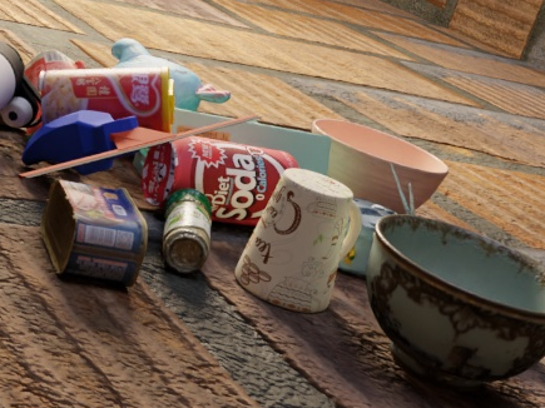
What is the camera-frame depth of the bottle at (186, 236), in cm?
96.4
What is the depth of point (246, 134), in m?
1.115
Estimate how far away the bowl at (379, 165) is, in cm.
125.3
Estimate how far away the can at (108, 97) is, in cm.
107.6
